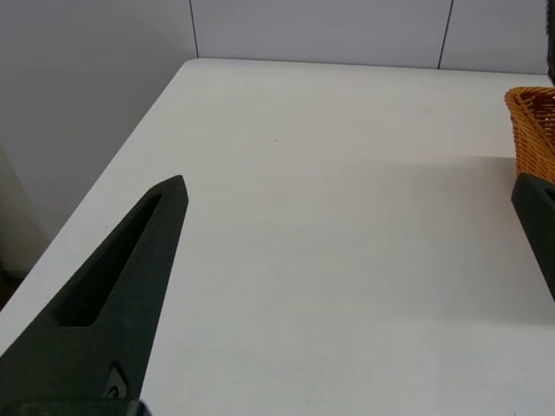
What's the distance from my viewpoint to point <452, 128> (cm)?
Point <452, 128> sits about 55.8 cm away.
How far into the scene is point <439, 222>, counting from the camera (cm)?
Roughly 42.0 cm.
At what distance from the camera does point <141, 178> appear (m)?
It's about 0.474 m away.
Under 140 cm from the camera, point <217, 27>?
Yes
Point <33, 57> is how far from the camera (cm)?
It's 71.9 cm away.
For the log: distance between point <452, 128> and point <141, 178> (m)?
0.391 m or so.
